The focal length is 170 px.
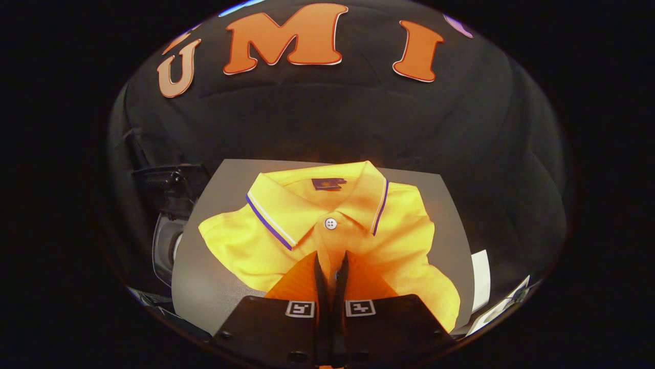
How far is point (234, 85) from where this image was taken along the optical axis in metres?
0.40

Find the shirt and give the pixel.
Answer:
[286, 241]

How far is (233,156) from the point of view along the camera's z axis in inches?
26.76

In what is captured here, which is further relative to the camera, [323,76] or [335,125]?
[335,125]

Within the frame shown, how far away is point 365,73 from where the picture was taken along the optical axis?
395 mm

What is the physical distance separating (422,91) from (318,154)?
502 millimetres

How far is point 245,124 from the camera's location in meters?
0.55

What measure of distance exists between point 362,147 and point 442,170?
17.86 inches

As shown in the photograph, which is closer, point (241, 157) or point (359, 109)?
point (359, 109)

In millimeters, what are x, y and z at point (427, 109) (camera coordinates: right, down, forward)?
(352, -346, 480)

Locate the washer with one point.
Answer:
(169, 241)

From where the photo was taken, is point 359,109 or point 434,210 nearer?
point 434,210

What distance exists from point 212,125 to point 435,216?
0.82 meters

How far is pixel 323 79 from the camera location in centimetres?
42.0

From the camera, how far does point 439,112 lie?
477mm

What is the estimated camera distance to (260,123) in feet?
1.80

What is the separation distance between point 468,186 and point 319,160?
2.832 feet

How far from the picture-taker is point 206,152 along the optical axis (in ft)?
2.15

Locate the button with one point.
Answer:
[330, 223]

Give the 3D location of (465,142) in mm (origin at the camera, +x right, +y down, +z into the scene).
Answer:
(614, -258, 556)

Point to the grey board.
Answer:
(215, 277)
